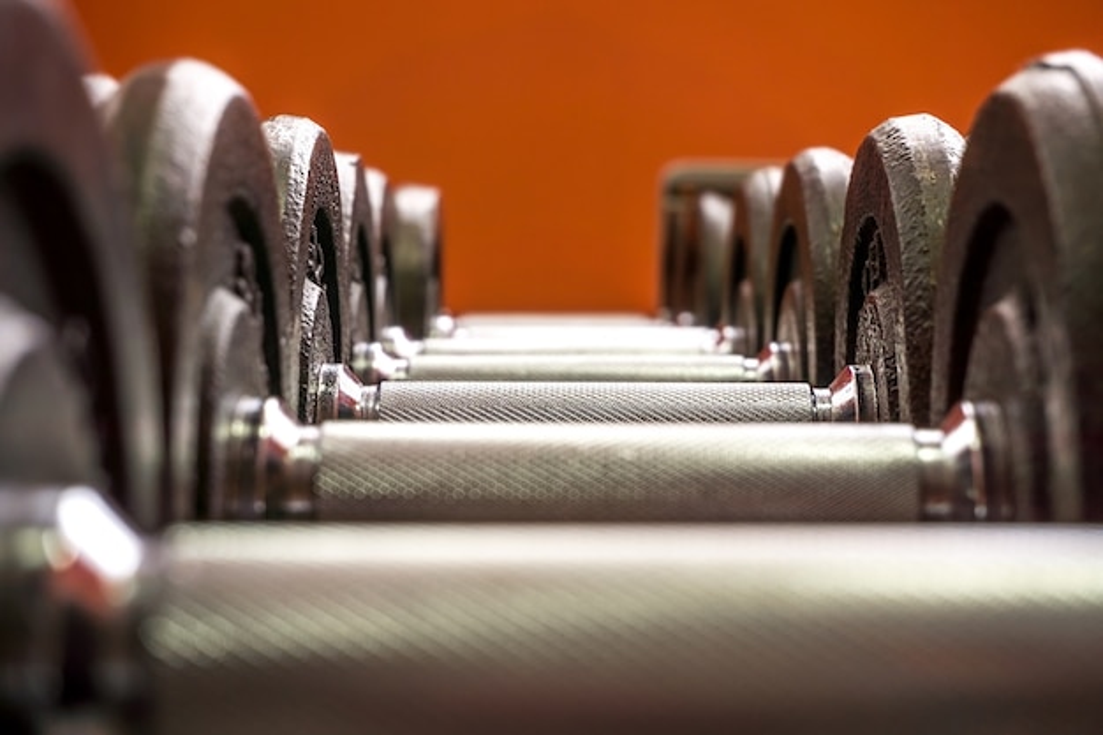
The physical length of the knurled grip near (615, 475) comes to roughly 124 mm.
